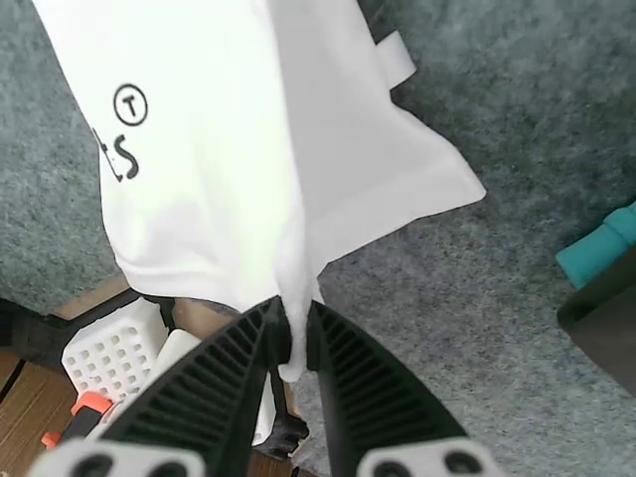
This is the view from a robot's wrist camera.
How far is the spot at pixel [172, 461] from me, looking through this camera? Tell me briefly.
The spot at pixel [172, 461] appears at a camera distance of 2.8 inches.

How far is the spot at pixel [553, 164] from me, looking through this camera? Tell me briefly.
The spot at pixel [553, 164] appears at a camera distance of 6.1 inches.

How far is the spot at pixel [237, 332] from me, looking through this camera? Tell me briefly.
The spot at pixel [237, 332] appears at a camera distance of 4.5 inches.

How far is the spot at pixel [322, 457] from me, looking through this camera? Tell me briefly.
The spot at pixel [322, 457] appears at a camera distance of 10.5 inches.

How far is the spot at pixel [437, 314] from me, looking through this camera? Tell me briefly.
The spot at pixel [437, 314] appears at a camera distance of 7.7 inches.

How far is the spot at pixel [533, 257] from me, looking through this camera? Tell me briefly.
The spot at pixel [533, 257] appears at a camera distance of 6.9 inches.

